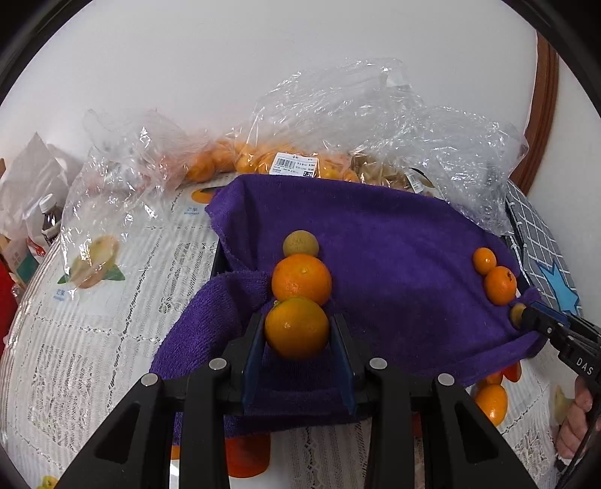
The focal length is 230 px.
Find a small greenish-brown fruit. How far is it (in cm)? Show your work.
Position in the image: (300, 244)
Opposite edges: (283, 243), (318, 243)
Size in pixels = 318 - 283 = 35 px
Real size ≈ 2.7 cm
Distance from the camera = focal length × real size / size in pixels = 230 × 2.7 / 35 = 17.7 cm
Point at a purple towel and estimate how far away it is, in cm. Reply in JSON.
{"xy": [394, 263], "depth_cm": 20.2}
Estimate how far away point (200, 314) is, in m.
0.11
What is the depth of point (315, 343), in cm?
10.7
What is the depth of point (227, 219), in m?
0.16
